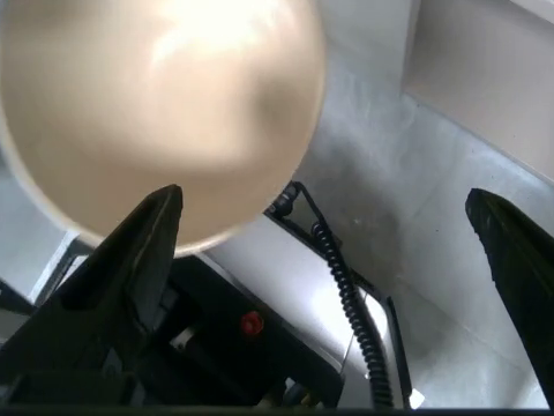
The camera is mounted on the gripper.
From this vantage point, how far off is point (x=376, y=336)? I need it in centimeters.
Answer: 44cm
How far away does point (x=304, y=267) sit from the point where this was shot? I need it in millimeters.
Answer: 476mm
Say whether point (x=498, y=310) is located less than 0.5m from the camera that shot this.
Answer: no
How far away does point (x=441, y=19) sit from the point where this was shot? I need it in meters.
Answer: 0.55m
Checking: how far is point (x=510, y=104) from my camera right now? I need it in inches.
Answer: 21in
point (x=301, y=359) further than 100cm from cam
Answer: no
